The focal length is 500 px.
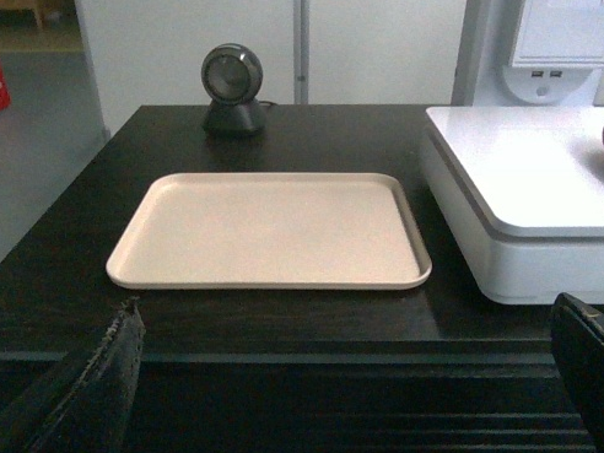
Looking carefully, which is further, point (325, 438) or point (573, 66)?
point (573, 66)

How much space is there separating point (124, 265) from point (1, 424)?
42.0 centimetres

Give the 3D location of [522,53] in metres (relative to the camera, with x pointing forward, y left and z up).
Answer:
(0.606, -0.273, 0.215)

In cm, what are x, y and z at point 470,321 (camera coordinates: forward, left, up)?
(40.7, -13.8, -7.7)

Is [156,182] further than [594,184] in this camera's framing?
Yes

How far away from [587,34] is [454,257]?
0.353 meters

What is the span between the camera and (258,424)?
43.0 cm

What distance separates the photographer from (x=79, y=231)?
53.0cm

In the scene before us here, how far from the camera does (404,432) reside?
0.435 metres

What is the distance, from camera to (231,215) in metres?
0.556

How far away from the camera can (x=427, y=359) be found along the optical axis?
1.304ft

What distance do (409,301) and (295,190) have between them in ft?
0.748

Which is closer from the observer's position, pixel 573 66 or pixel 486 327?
pixel 486 327

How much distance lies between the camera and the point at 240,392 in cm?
41.6

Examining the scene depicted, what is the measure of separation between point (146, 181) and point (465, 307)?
1.374ft

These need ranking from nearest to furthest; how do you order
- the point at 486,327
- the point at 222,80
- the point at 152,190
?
the point at 486,327 < the point at 152,190 < the point at 222,80

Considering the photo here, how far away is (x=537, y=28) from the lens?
59.1 centimetres

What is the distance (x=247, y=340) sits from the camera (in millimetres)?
393

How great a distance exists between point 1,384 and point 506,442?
0.445m

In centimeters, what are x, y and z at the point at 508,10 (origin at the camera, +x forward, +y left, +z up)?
(60.5, -25.7, 26.9)

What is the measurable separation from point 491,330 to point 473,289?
5.0cm

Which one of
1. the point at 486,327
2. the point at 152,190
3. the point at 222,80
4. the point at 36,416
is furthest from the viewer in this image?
the point at 222,80

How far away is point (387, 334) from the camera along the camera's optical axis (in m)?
0.396
